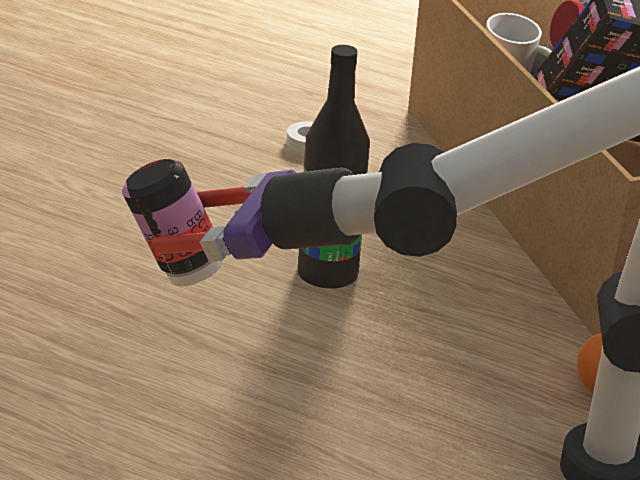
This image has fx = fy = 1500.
**Question:** Tell me the distance from the camera to the point at x=309, y=236. [feet] Format: JSON
**Answer:** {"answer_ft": 4.4}

**Question:** What's the depth of the point at x=220, y=154 in this frame? [feet] Format: JSON
**Answer:** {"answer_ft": 6.8}

**Question:** What depth does the camera see the point at x=632, y=59 at? [feet] Format: JSON
**Answer:** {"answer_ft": 6.3}

